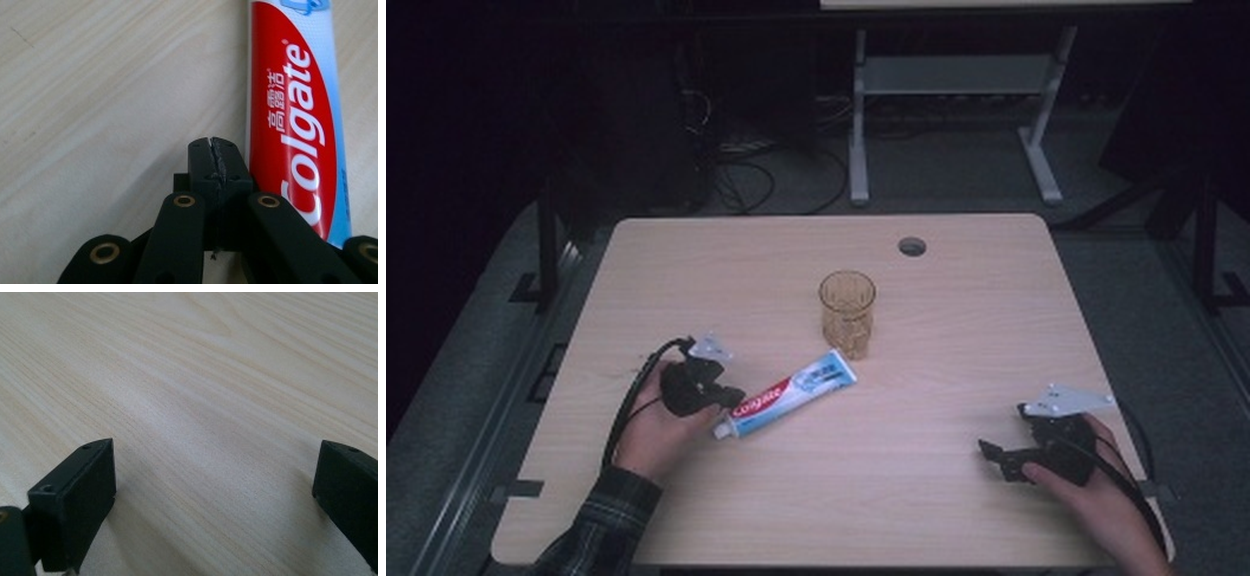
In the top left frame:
### The spot at (301, 141) closer than 47 mm to the lens? (Y/N)
N

### I want to know how far the tube seen at (292, 119) is from the camera.
108 mm

### how far is the tube seen at (292, 119) from the spot at (301, 141) in real life
10 mm

